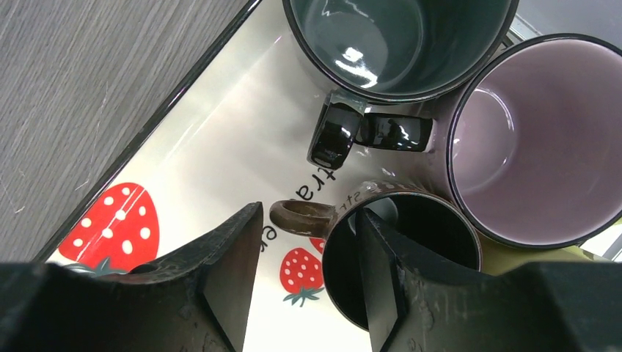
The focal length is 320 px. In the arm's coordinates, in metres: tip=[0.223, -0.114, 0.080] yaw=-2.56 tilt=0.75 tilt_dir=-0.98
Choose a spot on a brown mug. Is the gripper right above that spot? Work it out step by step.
Brown mug: pixel (422, 215)
Where the gripper would land: (308, 188)
Error right in the picture ≈ 0.062 m
Error up in the picture ≈ -0.006 m
Picture right, in the arm's axes = (cos(yaw), sin(yaw)) = (cos(-2.56), sin(-2.56)) = (-0.836, -0.549)
Picture up, in the arm's axes = (-sin(yaw), cos(yaw)) = (0.549, -0.836)
Move = error right * picture right + error up * picture up = 0.062 * (-0.836, -0.549) + (-0.006) * (0.549, -0.836) = (-0.055, -0.029) m
Target = tip + move = (0.223, -0.114) + (-0.055, -0.029) = (0.168, -0.143) m
Length of the move = sqrt((-0.055)^2 + (-0.029)^2) = 0.062 m
Lined up (within 0.02 m)? 0.062 >= 0.02, so no
